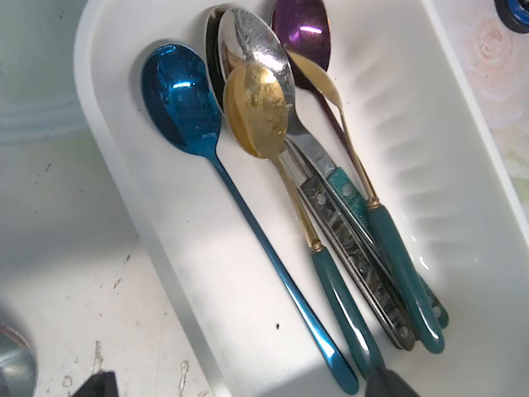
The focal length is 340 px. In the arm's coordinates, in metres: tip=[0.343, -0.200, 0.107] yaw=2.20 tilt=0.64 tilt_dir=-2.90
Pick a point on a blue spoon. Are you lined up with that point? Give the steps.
Blue spoon: pixel (187, 104)
Spot straight below the gripper: (197, 295)
Error right in the image ≈ -0.009 m
Error up in the image ≈ 0.091 m
Image right, in the arm's axes = (cos(yaw), sin(yaw)) = (cos(2.20), sin(2.20)) = (-0.589, 0.808)
Image up, in the arm's axes = (-sin(yaw), cos(yaw)) = (-0.808, -0.589)
Move = error right × image right + error up × image up = -0.009 × (-0.589, 0.808) + 0.091 × (-0.808, -0.589) = (-0.068, -0.061) m
New position = tip + move = (0.343, -0.200) + (-0.068, -0.061) = (0.275, -0.261) m
Distance to move = √((-0.068)² + (-0.061)²) = 0.091 m
Lined up (within 0.02 m)? 0.091 ≥ 0.02, so no
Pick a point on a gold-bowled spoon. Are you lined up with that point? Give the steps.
Gold-bowled spoon: pixel (258, 109)
Spot straight below the gripper: (197, 295)
Error right in the image ≈ 0.025 m
Error up in the image ≈ 0.089 m
Image right, in the arm's axes = (cos(yaw), sin(yaw)) = (cos(2.20), sin(2.20)) = (-0.589, 0.808)
Image up, in the arm's axes = (-sin(yaw), cos(yaw)) = (-0.808, -0.589)
Move = error right × image right + error up × image up = 0.025 × (-0.589, 0.808) + 0.089 × (-0.808, -0.589) = (-0.087, -0.032) m
New position = tip + move = (0.343, -0.200) + (-0.087, -0.032) = (0.256, -0.232) m
Distance to move = √((-0.087)² + (-0.032)²) = 0.093 m
Lined up (within 0.02 m)? 0.093 ≥ 0.02, so no
